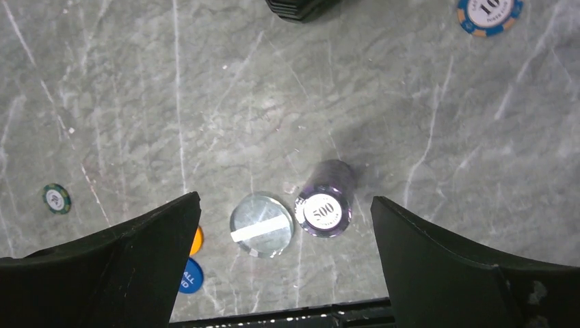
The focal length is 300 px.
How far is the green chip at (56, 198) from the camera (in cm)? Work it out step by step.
Physical size ~ 3.9 cm
Endpoints: (49, 184), (64, 213)
Apparent size = sqrt((64 - 49)**2 + (213 - 184)**2) = 33 px
Distance = focal length * physical size / apparent size = 300 * 3.9 / 33 = 35.5 cm
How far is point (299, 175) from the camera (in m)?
0.272
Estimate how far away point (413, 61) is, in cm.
22.7
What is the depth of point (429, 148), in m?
0.239
